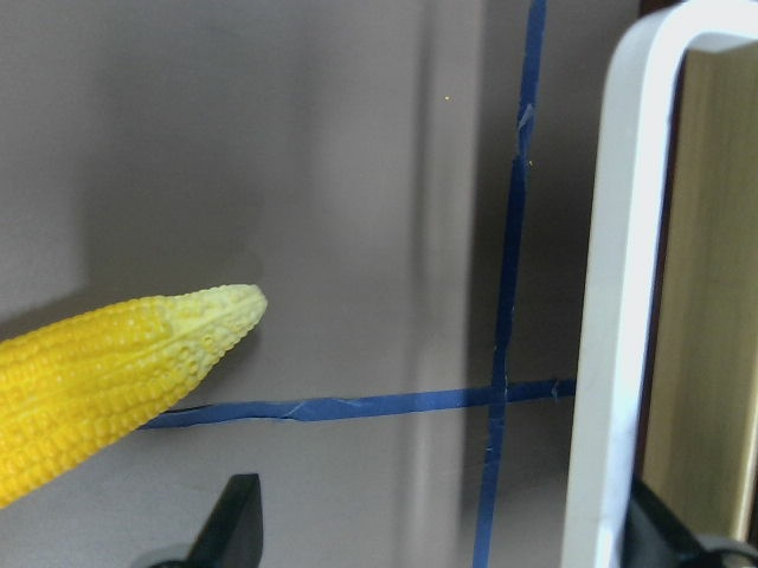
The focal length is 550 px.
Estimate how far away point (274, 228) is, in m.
0.243
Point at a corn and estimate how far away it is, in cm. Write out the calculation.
Pixel: (88, 378)
Edge pixels: (81, 315), (144, 422)
Size in the image = √((144 - 81)² + (422 - 315)²) = 124 px
True size ≈ 4.2 cm
Distance = focal length · true size / size in the image = 550 · 4.2 / 124 = 18.6 cm
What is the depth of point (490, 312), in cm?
29.5
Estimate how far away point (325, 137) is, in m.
0.244
